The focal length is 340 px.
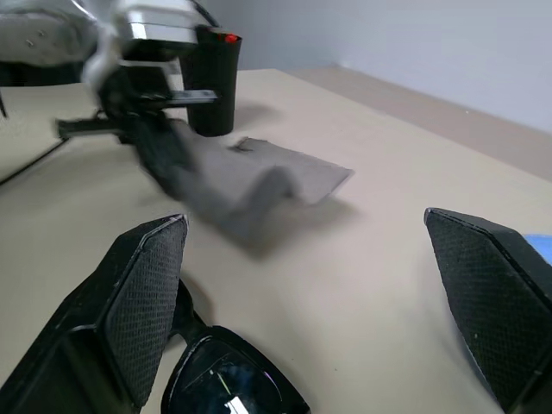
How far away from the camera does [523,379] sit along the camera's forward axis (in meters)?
0.062

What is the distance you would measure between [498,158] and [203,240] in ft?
1.351

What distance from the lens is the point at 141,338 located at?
6.8cm

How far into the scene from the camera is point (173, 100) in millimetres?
250

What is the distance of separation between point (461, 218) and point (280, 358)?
0.144m

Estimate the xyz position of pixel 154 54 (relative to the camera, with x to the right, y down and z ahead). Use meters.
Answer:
(-0.080, -0.103, 0.231)

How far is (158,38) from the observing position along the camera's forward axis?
8.30 inches

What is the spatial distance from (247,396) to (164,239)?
0.113 m

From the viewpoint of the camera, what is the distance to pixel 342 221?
30.3 centimetres

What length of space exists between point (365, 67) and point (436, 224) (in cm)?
82.4

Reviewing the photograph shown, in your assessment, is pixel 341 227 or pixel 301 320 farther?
pixel 341 227

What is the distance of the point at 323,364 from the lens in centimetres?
19.2

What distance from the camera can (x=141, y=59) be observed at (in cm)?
23.4

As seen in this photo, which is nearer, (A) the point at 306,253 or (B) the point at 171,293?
(B) the point at 171,293

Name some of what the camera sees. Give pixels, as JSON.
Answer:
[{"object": "glasses", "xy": [233, 385]}]

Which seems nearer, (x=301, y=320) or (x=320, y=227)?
(x=301, y=320)

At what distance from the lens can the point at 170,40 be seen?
0.215m

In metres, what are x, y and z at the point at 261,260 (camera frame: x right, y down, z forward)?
(-0.008, 0.041, 0.259)
